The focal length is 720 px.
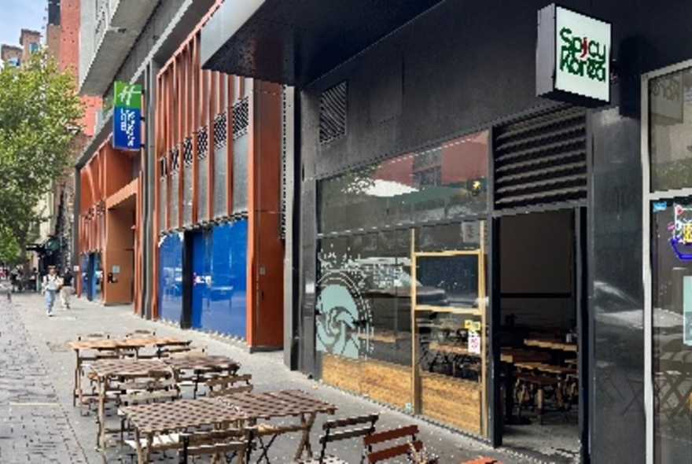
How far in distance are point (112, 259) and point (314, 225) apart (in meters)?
26.4

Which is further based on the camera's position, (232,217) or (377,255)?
(232,217)

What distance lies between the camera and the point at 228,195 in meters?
17.7

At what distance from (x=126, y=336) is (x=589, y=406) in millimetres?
9371

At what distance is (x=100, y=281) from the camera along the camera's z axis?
37.3m

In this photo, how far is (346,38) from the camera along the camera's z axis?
10.2m

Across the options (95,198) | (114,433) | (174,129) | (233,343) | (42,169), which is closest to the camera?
(114,433)

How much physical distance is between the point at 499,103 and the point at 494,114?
5.6 inches

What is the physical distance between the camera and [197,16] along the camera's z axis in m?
21.3

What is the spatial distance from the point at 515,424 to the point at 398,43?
519 centimetres

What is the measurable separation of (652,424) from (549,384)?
3.68 m

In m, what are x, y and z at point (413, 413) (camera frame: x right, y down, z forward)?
(0.87, 2.33, 9.21)

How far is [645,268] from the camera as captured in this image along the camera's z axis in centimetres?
592

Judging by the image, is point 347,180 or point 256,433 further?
point 347,180

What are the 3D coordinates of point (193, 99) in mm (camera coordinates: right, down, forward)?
(-4477, -3898, 21047)

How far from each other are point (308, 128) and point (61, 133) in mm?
44758

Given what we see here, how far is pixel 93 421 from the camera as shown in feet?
29.1

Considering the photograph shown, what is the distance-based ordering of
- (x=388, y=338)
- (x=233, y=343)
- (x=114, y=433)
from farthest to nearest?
(x=233, y=343) → (x=388, y=338) → (x=114, y=433)

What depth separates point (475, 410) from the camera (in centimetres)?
805

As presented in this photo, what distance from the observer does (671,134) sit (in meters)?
5.86

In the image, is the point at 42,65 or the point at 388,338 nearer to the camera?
the point at 388,338

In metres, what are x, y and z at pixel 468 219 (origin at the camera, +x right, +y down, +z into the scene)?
(1.42, -0.14, 8.30)

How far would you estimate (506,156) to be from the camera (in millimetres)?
7785
